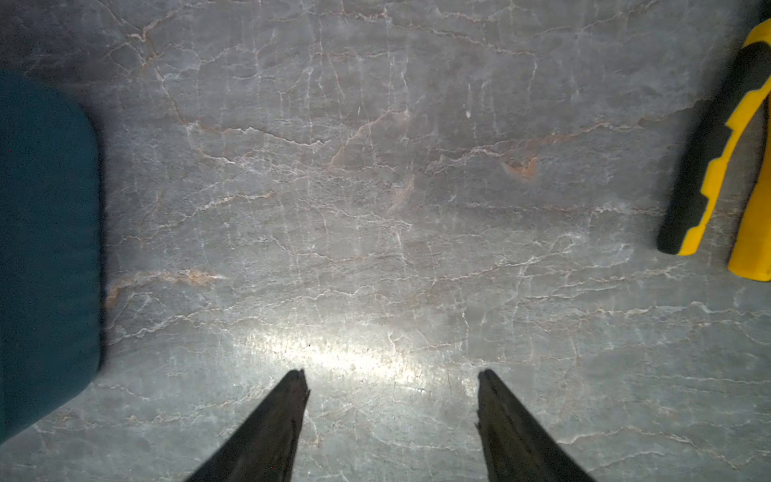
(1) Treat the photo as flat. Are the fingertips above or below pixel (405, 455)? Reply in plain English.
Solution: In the photo, the fingertips are above pixel (405, 455).
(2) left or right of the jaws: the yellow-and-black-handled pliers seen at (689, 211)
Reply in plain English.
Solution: To grasp the yellow-and-black-handled pliers seen at (689, 211), the jaws have to slide right.
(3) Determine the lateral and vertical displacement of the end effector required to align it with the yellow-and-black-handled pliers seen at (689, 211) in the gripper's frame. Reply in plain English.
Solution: The sideways and vertical offset from the gripper's axis to the yellow-and-black-handled pliers seen at (689, 211) is 165 millimetres to the right and 32 millimetres up.
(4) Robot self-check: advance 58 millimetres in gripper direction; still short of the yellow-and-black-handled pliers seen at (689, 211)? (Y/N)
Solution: Y.
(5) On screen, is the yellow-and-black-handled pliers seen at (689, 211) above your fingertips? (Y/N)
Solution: Y.
